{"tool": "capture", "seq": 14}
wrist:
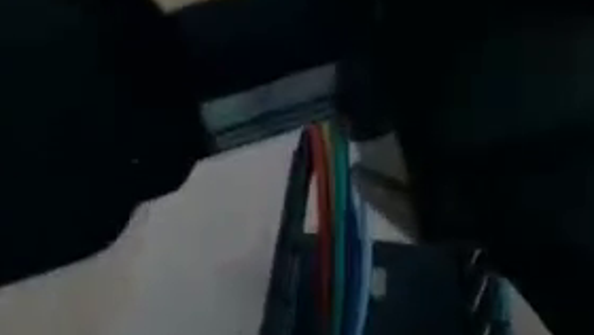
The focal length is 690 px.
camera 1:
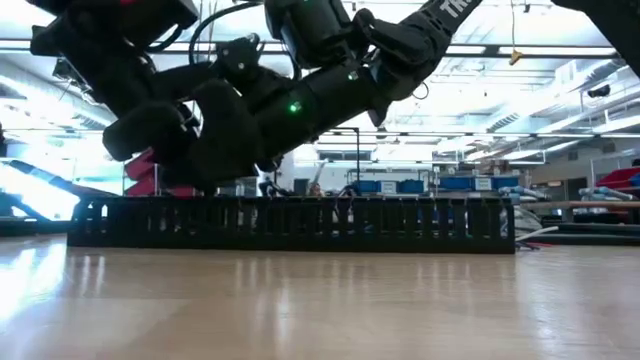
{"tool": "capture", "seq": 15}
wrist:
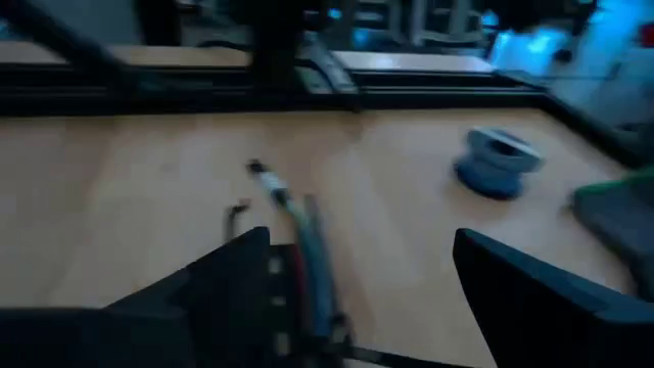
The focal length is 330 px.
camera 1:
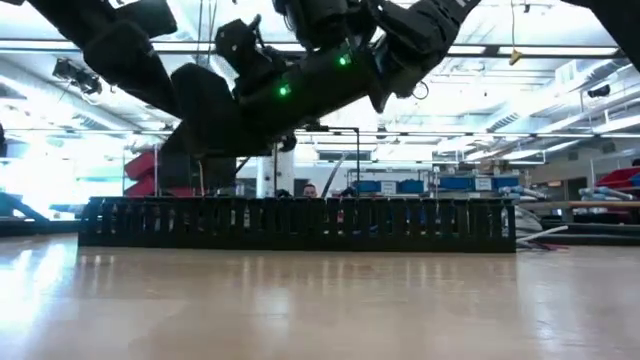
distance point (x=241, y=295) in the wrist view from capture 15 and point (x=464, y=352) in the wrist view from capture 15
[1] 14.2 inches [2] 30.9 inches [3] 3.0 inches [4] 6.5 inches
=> 4
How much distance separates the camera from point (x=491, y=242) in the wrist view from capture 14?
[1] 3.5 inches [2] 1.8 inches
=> 1
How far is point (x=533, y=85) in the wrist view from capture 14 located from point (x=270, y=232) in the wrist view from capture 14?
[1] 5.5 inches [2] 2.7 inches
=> 1
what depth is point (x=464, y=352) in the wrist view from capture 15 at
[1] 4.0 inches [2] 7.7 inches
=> 2
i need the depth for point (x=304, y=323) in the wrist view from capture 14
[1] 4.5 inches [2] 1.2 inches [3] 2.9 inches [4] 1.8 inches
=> 1
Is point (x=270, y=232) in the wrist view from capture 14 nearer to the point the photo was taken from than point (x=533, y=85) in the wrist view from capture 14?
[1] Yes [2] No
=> 2
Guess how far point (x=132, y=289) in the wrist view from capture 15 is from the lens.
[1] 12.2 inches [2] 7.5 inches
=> 2
